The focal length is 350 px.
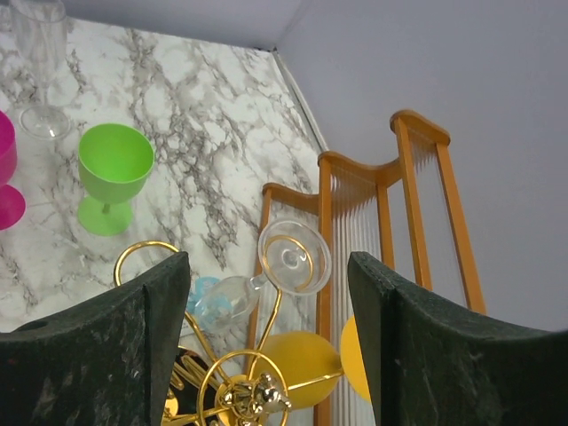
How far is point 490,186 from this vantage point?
58.4 centimetres

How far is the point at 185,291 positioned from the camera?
138 mm

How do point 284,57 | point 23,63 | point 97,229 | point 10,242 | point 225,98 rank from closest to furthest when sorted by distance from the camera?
point 10,242 → point 97,229 → point 23,63 → point 225,98 → point 284,57

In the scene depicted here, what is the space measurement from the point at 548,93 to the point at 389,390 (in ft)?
1.937

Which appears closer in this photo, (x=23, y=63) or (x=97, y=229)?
(x=97, y=229)

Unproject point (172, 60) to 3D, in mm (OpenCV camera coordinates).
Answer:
(-242, -329, 743)

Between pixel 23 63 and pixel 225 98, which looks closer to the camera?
pixel 23 63

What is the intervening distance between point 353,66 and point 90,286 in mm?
677

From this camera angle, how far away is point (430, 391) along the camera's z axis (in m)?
0.069

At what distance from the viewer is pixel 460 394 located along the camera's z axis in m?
0.061

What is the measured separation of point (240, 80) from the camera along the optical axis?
0.822 metres

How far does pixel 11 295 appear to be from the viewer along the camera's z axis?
42.9cm

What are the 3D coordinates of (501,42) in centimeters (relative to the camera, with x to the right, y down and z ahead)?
(34.2, -27.3, 54.6)

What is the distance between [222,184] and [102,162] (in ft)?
0.823

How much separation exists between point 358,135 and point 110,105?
51.1 centimetres

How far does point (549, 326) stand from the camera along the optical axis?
0.538 m

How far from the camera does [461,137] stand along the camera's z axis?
2.013ft
